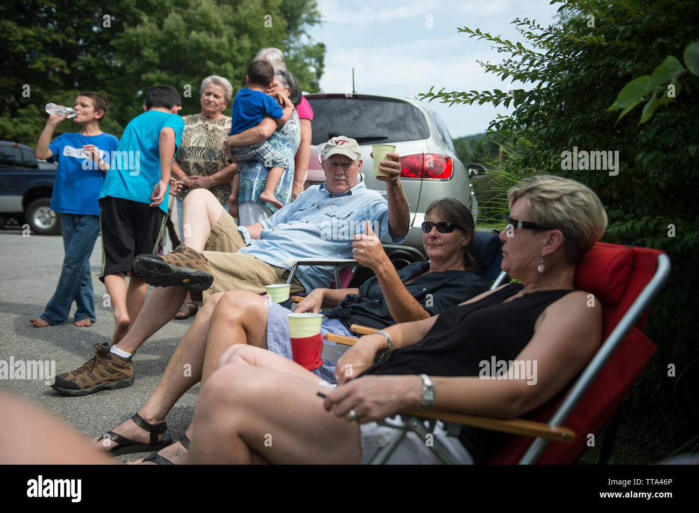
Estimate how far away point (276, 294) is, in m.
2.871
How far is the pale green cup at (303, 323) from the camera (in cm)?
227.0
